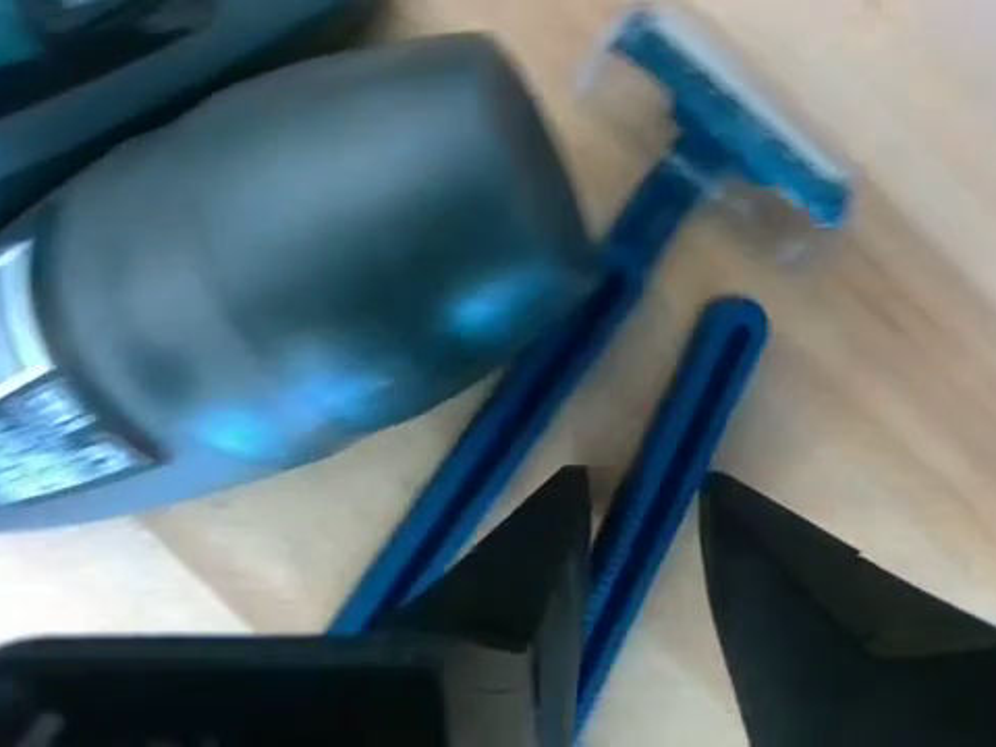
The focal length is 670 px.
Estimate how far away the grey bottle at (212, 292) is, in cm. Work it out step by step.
Real size ≈ 4.1 cm
Edges: (142, 136), (291, 465)
Apparent size = sqrt((291 - 142)^2 + (465 - 136)^2) = 361 px
Depth = focal length * real size / apparent size = 670 * 4.1 / 361 = 7.6 cm
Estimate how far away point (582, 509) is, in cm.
9.0
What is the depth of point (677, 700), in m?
0.113
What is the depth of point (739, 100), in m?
0.101
